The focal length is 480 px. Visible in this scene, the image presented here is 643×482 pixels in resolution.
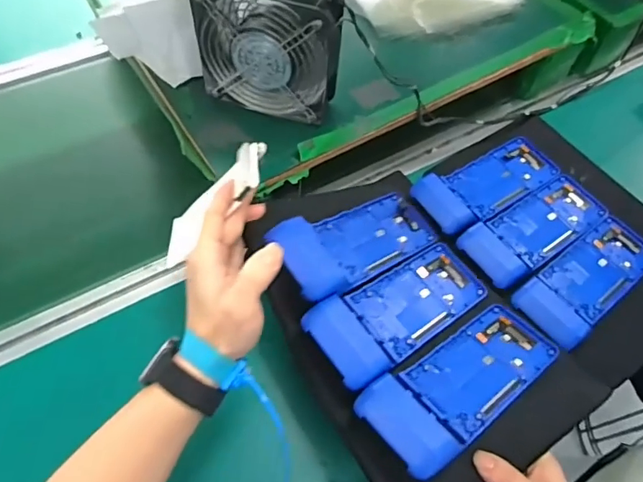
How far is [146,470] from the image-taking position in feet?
1.152

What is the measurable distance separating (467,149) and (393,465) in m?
0.478

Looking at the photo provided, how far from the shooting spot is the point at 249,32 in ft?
1.682

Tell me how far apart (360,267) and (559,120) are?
0.493 metres

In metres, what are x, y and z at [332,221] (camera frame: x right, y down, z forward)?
(0.012, -0.022, 0.534)

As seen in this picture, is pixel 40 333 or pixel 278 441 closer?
pixel 278 441

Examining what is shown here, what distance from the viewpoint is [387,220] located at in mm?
577

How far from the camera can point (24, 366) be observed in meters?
0.536

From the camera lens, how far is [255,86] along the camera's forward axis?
22.02 inches

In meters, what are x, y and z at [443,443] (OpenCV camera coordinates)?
(0.094, 0.155, 0.371)

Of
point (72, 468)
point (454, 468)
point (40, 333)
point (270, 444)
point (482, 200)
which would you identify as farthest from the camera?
point (482, 200)

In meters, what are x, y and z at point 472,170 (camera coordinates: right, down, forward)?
(0.214, -0.100, 0.687)

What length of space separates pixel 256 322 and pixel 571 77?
2.367 ft

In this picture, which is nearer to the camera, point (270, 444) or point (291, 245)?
point (291, 245)

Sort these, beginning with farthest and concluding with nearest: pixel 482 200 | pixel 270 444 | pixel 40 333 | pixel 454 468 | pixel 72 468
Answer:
pixel 482 200 > pixel 40 333 > pixel 270 444 > pixel 454 468 > pixel 72 468

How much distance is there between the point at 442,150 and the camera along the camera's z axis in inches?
28.44

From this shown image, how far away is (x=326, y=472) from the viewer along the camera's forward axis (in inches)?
19.11

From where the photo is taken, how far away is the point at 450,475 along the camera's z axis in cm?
41.1

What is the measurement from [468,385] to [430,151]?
1.259 ft

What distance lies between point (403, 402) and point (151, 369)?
202mm

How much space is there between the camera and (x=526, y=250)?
0.617 m

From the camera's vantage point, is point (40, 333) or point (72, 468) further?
point (40, 333)

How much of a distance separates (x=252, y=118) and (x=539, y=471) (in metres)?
0.477
